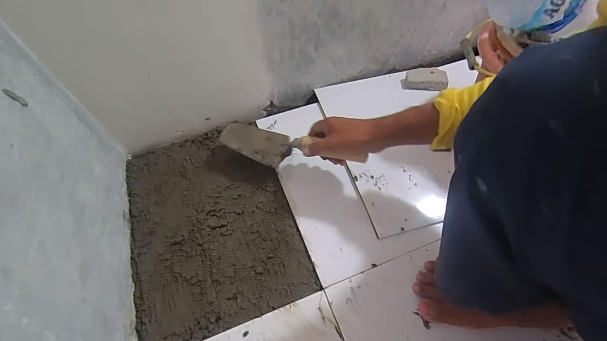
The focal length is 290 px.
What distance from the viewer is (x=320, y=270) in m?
0.502

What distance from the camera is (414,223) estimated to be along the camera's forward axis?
53.9cm

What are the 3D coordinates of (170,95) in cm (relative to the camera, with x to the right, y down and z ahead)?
(-27.5, -15.5, 60.0)

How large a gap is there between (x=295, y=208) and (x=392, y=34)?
46.9cm

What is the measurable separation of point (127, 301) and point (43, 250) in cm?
18.0

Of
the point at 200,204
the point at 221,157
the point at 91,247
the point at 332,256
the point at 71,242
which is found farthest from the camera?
the point at 221,157

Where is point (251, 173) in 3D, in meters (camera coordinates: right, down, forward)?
(-0.109, 0.005, 0.608)

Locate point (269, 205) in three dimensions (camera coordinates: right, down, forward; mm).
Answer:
(-66, 68, 570)

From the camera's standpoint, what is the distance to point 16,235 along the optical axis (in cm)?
29.9

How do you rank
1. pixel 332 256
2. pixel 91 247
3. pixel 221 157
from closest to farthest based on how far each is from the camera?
pixel 91 247, pixel 332 256, pixel 221 157

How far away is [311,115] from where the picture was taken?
28.23 inches

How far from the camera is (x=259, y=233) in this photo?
539 millimetres

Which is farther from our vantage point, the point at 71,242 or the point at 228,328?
the point at 228,328

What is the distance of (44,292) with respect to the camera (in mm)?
309

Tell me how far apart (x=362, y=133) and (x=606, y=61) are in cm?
31.5

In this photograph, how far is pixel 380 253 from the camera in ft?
1.688

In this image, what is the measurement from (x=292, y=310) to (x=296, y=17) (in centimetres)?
52.7

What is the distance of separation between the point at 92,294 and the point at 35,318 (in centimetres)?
9.5

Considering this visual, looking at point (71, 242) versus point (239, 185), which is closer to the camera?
point (71, 242)

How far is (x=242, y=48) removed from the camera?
1.854ft

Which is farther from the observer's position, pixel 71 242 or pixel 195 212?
pixel 195 212

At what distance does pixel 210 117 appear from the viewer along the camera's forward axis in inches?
26.52

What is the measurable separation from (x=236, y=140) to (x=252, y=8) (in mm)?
241
